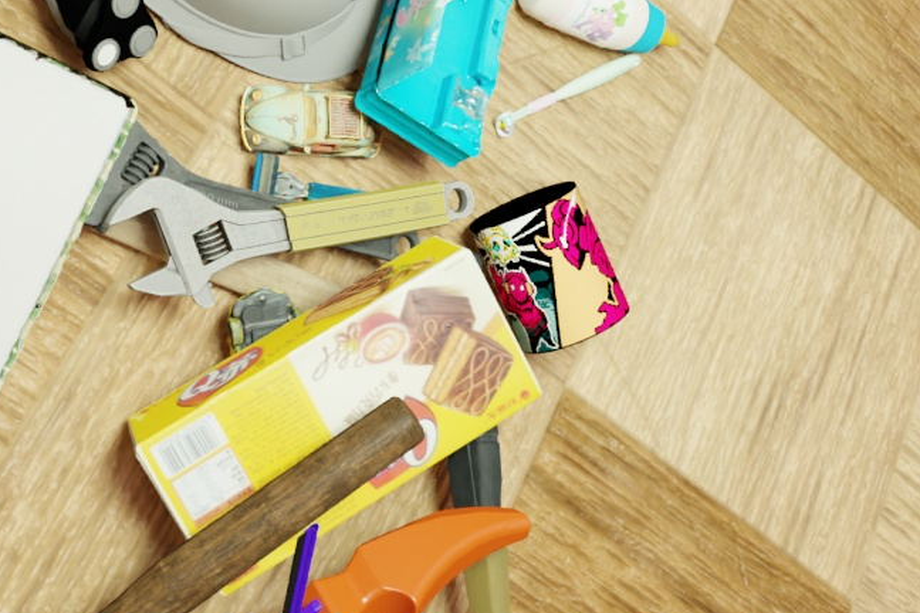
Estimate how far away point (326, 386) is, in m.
0.77
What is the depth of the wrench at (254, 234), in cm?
84.0
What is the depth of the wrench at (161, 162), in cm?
83.8
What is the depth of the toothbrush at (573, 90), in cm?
101.2
